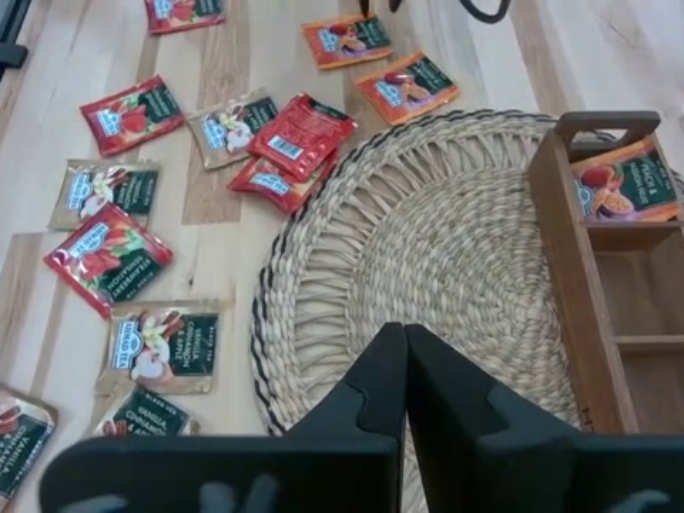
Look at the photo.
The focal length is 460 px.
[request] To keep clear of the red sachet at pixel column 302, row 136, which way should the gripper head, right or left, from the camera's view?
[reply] Right
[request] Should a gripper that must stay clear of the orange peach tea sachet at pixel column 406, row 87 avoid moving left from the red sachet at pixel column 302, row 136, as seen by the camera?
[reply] No
